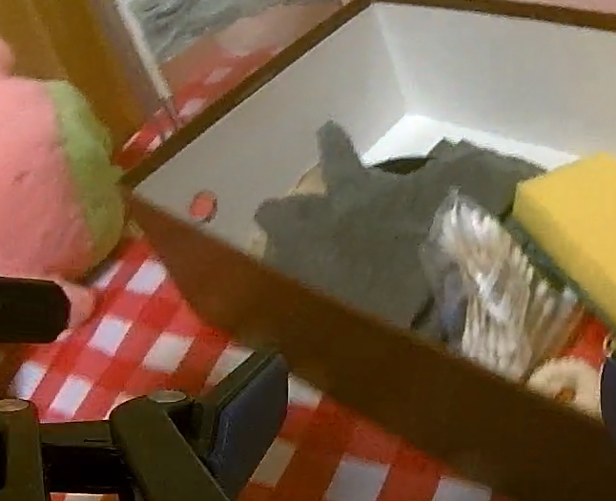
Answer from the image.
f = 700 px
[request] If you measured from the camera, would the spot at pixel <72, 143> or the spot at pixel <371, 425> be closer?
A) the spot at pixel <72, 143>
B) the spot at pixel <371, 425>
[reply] B
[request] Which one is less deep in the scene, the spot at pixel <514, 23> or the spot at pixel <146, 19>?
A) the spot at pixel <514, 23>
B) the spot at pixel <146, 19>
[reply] A
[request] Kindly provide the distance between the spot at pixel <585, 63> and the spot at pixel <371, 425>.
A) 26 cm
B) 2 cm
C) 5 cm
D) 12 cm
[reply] A
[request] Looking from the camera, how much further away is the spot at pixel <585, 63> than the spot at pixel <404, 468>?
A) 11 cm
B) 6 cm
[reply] B
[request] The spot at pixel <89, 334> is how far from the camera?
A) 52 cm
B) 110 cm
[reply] A
